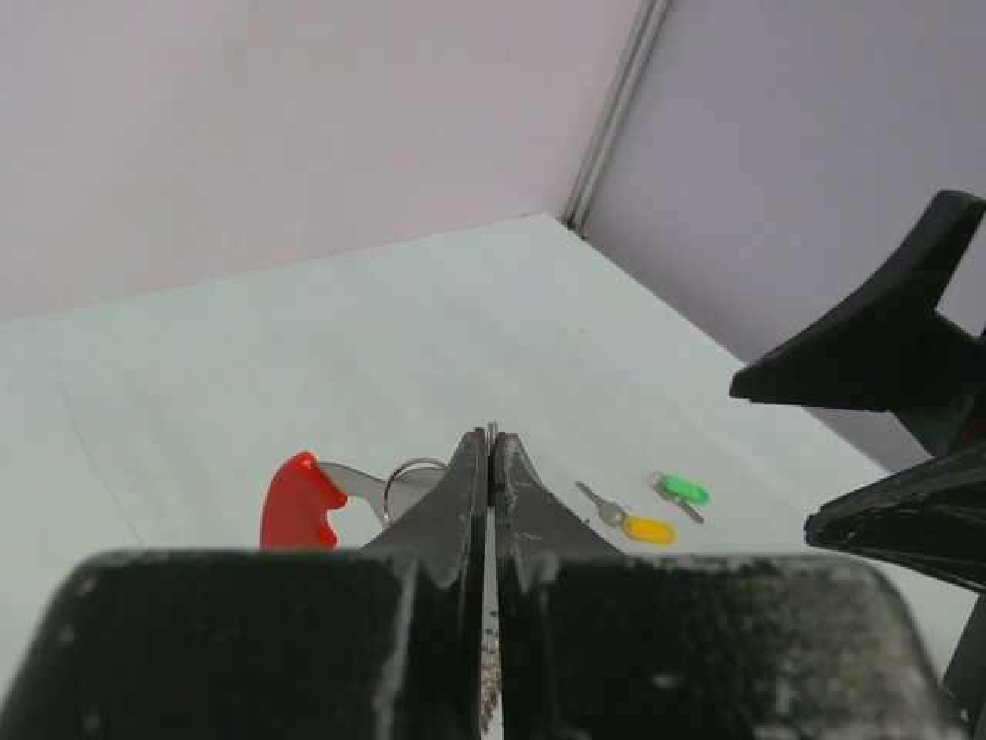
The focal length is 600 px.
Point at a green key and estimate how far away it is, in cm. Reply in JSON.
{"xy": [680, 486], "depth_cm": 57.6}
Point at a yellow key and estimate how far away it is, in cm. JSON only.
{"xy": [649, 531], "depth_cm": 52.8}
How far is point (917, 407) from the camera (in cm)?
26.6
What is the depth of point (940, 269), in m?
0.25
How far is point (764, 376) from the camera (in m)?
0.28
